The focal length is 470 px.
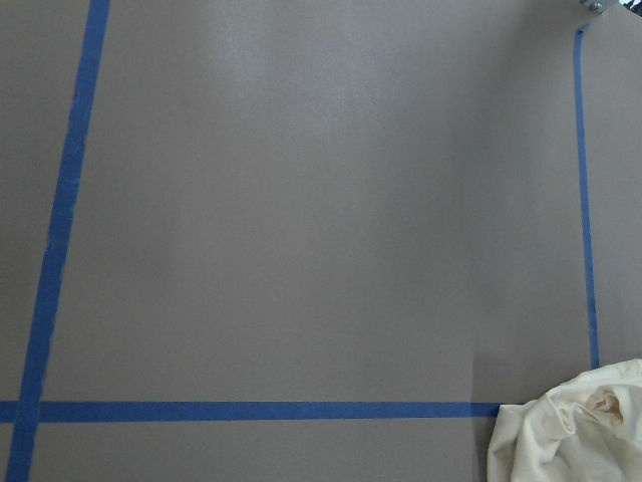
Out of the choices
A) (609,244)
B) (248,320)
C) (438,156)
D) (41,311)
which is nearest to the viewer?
(41,311)

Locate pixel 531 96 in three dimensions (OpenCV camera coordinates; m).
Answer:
(0.180, -0.126, 0.401)

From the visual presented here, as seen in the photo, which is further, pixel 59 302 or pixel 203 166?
pixel 203 166

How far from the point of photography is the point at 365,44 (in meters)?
0.336

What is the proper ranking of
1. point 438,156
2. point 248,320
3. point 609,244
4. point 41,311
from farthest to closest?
1. point 609,244
2. point 438,156
3. point 248,320
4. point 41,311

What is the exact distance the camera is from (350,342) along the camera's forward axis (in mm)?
294

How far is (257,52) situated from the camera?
0.299 meters

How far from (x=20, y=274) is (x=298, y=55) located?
210mm

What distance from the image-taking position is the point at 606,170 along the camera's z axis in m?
0.429

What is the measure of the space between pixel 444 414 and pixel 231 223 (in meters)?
0.190

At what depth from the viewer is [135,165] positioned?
257mm

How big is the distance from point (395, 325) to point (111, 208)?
18.7 cm

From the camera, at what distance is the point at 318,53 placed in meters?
0.318

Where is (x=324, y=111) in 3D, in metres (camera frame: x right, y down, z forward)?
(0.002, -0.088, 0.313)

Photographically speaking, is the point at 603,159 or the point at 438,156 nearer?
the point at 438,156

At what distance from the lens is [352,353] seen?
29.4 centimetres

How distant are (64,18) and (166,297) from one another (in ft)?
0.531

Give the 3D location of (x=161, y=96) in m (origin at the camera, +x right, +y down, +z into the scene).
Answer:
(-0.092, -0.085, 0.269)

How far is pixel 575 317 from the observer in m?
0.381

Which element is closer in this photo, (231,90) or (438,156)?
(231,90)

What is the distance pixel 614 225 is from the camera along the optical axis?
421 mm

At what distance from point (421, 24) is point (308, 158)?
154 millimetres

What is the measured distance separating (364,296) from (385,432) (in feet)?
0.281
